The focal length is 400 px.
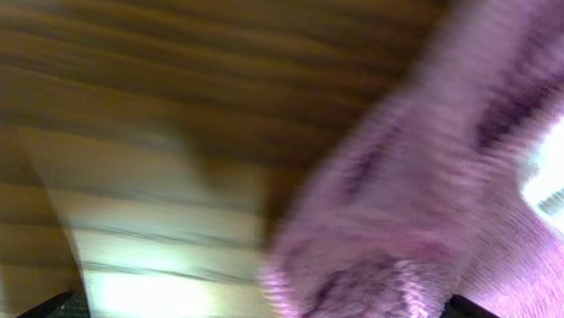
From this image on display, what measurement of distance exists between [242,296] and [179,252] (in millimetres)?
21

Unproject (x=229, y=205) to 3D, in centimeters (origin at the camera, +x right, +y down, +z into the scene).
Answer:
(-1.2, 1.1, 9.2)

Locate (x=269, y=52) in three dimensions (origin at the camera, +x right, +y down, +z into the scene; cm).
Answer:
(-0.3, -2.2, 8.3)

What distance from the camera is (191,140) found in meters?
0.085

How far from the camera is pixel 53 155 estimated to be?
3.05 inches

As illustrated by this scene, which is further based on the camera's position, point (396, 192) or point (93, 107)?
point (396, 192)

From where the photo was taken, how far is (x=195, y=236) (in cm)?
9.2

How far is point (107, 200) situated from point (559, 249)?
0.409 feet

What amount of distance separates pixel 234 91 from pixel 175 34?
0.016 m

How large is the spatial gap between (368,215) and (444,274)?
1.23 inches

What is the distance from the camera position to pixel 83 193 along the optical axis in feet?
0.268

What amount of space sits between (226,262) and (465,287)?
0.069 meters

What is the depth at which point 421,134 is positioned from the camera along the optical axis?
0.316ft

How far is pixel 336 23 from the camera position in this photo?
86mm

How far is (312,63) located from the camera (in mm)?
87

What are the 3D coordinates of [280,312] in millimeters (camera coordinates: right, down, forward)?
(-1, 41, 106)

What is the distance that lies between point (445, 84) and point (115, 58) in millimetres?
72

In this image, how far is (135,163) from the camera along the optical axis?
3.26 inches

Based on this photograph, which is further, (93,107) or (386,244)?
(386,244)

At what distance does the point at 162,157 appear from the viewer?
84mm
